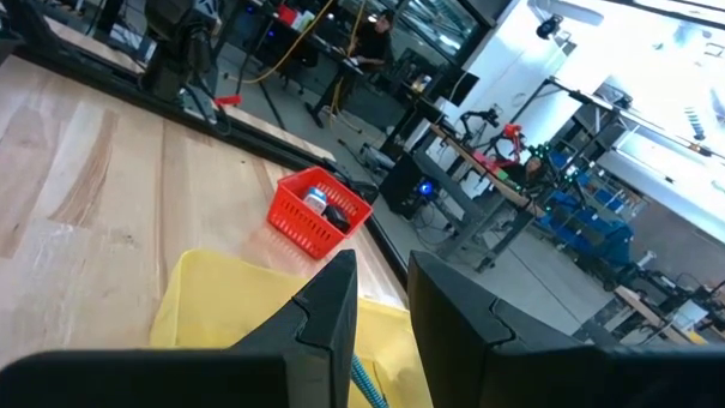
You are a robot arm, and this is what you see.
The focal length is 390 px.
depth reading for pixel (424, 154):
377 cm
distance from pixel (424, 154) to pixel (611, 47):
246 cm
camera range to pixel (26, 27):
44 cm
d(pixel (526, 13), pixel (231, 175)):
503 cm
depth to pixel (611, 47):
423 cm
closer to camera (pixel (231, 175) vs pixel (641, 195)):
pixel (231, 175)
